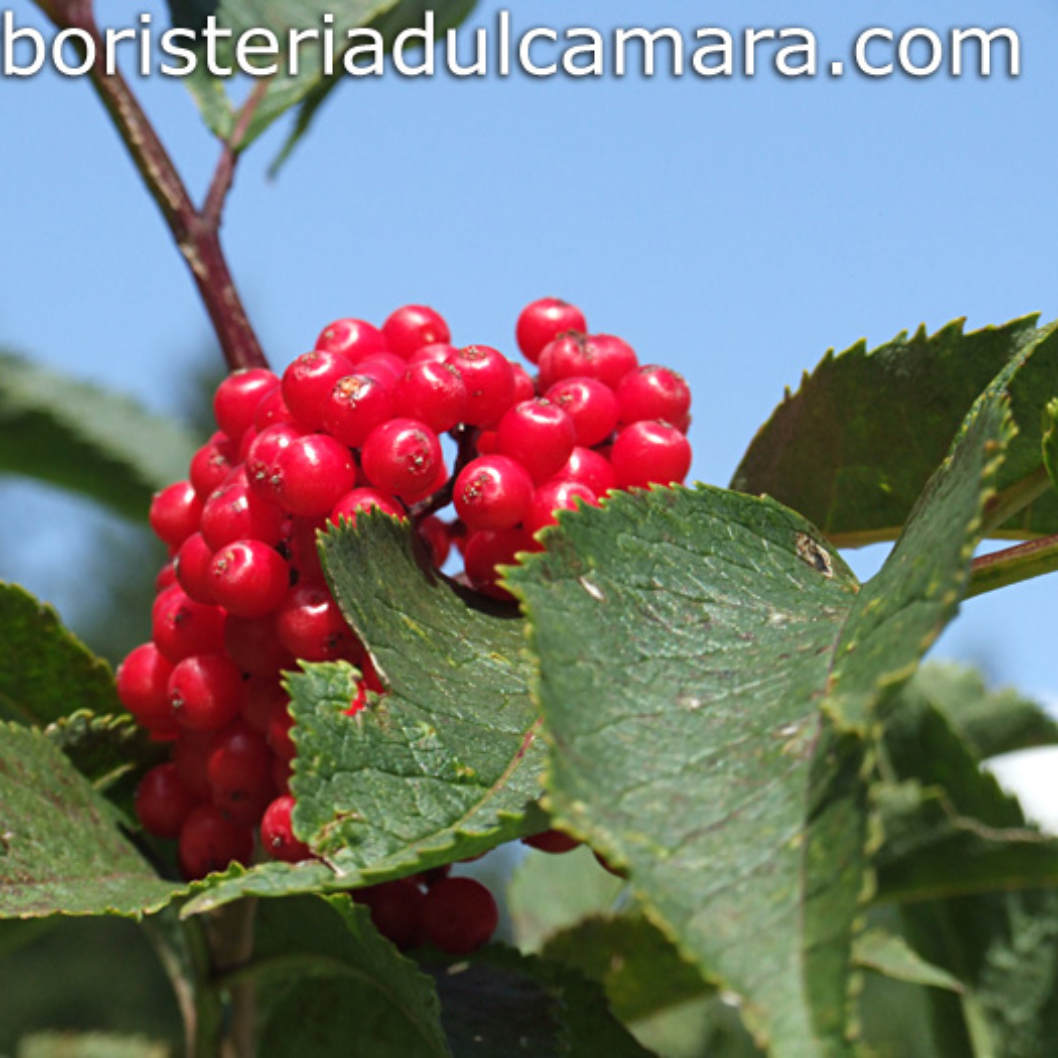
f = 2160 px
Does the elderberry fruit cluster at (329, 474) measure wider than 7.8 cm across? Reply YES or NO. NO.
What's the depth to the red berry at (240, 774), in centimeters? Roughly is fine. 13
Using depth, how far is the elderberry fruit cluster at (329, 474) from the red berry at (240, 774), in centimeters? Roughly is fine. 2
